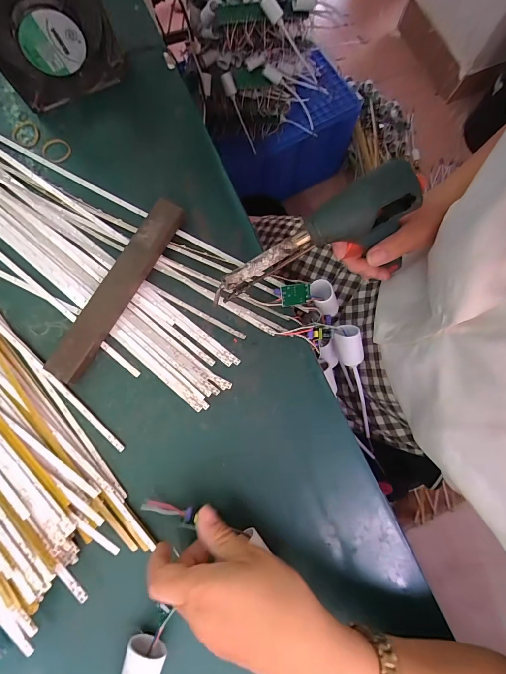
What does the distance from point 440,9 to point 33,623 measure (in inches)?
74.63

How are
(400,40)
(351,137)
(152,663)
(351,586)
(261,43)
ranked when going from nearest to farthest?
1. (152,663)
2. (351,586)
3. (261,43)
4. (351,137)
5. (400,40)

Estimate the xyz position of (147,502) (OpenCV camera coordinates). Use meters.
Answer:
(-0.096, 0.151, 0.301)

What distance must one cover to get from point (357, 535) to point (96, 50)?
1.871 feet

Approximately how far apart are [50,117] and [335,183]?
3.168 feet

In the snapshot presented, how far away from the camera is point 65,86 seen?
379 mm

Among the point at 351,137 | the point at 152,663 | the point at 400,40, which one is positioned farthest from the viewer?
the point at 400,40

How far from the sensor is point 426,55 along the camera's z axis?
127.1cm

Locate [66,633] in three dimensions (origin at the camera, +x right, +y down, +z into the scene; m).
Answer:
(-0.162, 0.259, 0.287)

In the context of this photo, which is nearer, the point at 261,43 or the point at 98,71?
the point at 98,71

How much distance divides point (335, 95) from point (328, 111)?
0.05 meters

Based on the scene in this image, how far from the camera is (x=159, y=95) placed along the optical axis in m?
0.39

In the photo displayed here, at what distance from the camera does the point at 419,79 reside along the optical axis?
1.30 m

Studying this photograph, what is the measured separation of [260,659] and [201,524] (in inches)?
3.55

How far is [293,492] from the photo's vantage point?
318mm

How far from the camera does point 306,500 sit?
0.32m

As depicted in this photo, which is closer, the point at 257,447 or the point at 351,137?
the point at 257,447

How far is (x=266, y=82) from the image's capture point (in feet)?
2.60

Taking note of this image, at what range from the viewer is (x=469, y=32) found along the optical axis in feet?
3.63

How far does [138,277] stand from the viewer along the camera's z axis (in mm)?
340

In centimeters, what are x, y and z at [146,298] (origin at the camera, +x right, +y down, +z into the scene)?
(-11.2, -4.0, 34.6)

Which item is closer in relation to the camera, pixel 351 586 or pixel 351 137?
pixel 351 586
